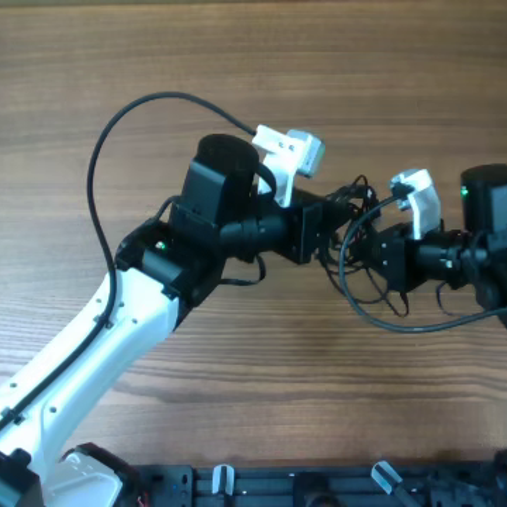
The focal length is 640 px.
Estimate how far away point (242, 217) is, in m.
0.63
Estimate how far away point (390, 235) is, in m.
0.73
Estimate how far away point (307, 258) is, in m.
0.65
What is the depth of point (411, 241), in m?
0.71
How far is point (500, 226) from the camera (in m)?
0.63
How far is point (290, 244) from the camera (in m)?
0.66
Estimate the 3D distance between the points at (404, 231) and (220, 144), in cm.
26.1
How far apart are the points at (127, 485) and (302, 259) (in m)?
0.31
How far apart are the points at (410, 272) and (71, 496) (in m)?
0.41
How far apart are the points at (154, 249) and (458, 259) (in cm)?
32.7
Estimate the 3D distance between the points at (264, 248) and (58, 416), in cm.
27.7
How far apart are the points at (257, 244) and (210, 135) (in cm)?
11.9
